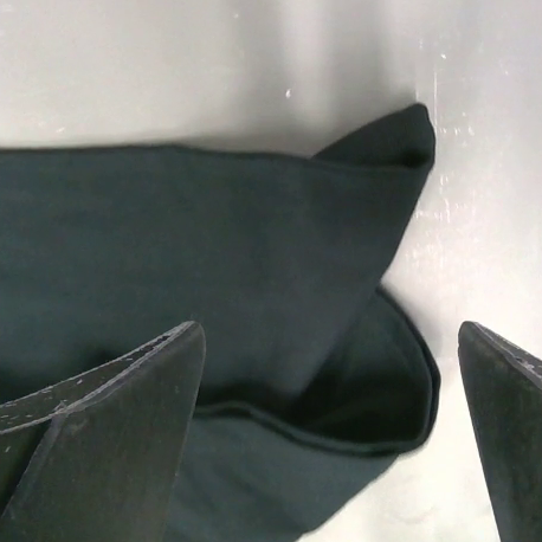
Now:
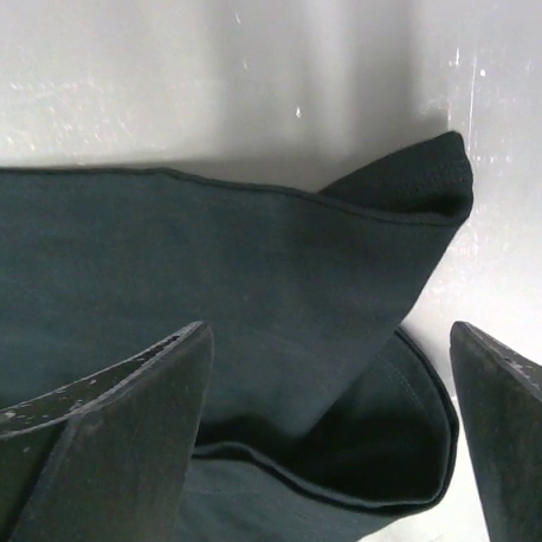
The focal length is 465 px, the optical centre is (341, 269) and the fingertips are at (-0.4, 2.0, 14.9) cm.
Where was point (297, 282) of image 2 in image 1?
[289, 241]
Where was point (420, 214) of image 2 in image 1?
[391, 167]
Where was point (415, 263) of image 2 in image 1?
[391, 214]
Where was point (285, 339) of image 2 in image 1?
[280, 299]
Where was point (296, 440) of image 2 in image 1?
[293, 397]
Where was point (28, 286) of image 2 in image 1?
[51, 257]
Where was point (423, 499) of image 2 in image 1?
[408, 441]
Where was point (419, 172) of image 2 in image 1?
[390, 135]
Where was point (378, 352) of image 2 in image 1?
[363, 309]
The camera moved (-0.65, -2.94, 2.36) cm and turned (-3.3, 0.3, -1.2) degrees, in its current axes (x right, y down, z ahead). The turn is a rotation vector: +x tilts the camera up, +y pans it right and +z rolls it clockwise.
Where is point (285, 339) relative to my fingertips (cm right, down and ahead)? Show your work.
In image 1: (280, 299)
Lens distortion: small
Without the rotation = (280, 299) rotated by (3.3, -0.3, 1.2) degrees = (277, 271)
Disparity in y = 271 - 339 = -68 px
Pixels from centre = 271 - 269 = 2 px
Depth = (focal length × move down - pixels from centre × move ahead) / disparity = (465 × (-2.94) - 2 × 2.36) / (-68) = (-1367.1 - 4.72) / (-68) = -1371.82 / (-68) = 20.2 cm
Right of the camera = (x - centre x) × depth / focal length = (285 - 341) × 20.2 / 465 = -2.4 cm
Down from the camera = (y - centre y) × depth / focal length = (339 - 269) × 20.2 / 465 = 3.0 cm
From the fingertips = (right, down, depth) - fingertips = (-2.4, 3.0, 20.2) - (-0.4, 2.0, 14.9) = (-2.0, 1.0, 5.3) cm
Between the fingers? no
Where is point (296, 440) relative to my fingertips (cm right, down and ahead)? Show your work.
In image 1: (293, 397)
Lens distortion: small
Without the rotation = (293, 397) rotated by (3.3, -0.3, 1.2) degrees = (289, 368)
Disparity in y = 368 - 440 = -72 px
Pixels from centre = 368 - 269 = 99 px
Depth = (focal length × move down - pixels from centre × move ahead) / disparity = (465 × (-2.94) - 99 × 2.36) / (-72) = (-1367.1 - 233.64) / (-72) = -1600.74 / (-72) = 22.2 cm
Right of the camera = (x - centre x) × depth / focal length = (296 - 341) × 22.2 / 465 = -2.1 cm
Down from the camera = (y - centre y) × depth / focal length = (440 - 269) × 22.2 / 465 = 8.2 cm
From the fingertips = (right, down, depth) - fingertips = (-2.1, 8.2, 22.2) - (-0.4, 2.0, 14.9) = (-1.7, 6.2, 7.3) cm
Between the fingers? no
